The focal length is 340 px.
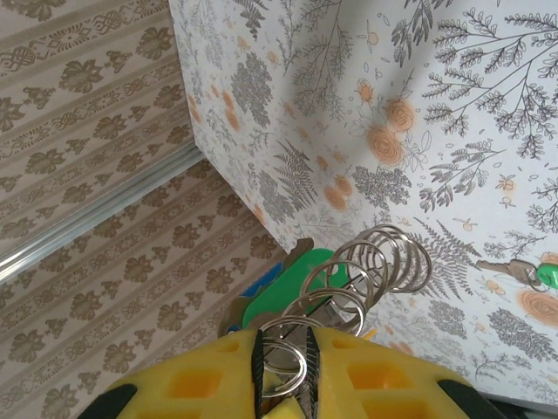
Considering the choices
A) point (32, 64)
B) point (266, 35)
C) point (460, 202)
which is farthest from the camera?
point (32, 64)

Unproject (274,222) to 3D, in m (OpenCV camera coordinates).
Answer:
(-0.016, 0.028, 0.733)

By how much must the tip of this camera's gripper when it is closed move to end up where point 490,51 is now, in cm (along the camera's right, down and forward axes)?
(12.4, -13.0, 10.8)

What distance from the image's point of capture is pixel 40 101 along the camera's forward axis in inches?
21.28

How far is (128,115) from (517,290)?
70.4 centimetres

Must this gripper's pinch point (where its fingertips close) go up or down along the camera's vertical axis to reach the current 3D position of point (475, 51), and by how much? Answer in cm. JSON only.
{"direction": "up", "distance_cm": 13.3}

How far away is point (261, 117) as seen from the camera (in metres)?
0.49

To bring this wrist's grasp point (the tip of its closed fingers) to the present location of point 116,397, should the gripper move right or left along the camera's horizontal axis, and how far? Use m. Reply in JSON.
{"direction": "left", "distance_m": 0.030}

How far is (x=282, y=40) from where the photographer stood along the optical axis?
0.35 m

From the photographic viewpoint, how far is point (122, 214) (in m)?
0.86

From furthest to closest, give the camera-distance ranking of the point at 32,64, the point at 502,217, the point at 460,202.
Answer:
the point at 32,64, the point at 460,202, the point at 502,217

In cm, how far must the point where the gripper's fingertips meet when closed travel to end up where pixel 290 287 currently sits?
4.5

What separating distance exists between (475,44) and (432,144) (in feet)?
0.28

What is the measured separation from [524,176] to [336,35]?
0.603 ft

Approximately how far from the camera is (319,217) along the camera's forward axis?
0.54 metres

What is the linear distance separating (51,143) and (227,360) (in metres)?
0.70

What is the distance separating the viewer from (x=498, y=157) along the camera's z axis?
23.7 cm

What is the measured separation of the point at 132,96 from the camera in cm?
66.0

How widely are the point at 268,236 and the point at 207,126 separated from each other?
1.065 ft

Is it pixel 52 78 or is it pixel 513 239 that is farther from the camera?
pixel 52 78

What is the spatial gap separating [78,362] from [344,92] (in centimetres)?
78.3

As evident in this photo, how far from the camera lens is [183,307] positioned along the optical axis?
2.620 feet

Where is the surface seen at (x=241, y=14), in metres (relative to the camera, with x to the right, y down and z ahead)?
(-0.046, -0.219, 0.380)

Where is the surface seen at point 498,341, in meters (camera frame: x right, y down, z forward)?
(0.232, 0.142, 0.361)

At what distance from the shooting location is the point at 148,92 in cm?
68.1

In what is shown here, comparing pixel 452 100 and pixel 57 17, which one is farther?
pixel 57 17

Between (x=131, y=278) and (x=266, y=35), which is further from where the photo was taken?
(x=131, y=278)
